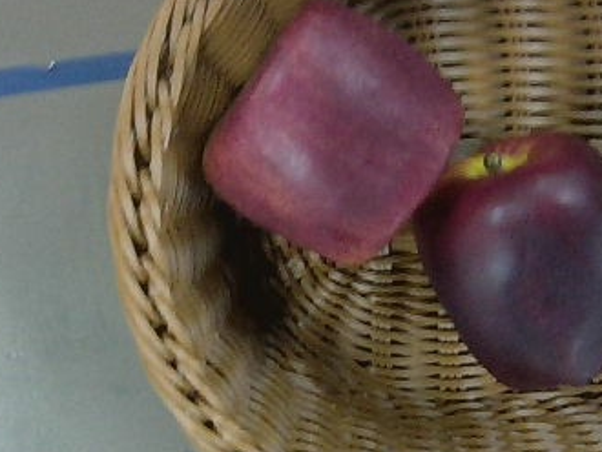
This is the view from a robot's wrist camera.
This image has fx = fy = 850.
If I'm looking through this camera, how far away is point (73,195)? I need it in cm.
~31.8 centimeters
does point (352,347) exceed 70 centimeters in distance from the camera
no
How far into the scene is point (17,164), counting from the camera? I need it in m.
~0.313 meters
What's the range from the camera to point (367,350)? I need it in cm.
~33.4 centimeters
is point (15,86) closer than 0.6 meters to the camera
yes
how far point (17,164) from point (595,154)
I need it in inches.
~8.1 inches
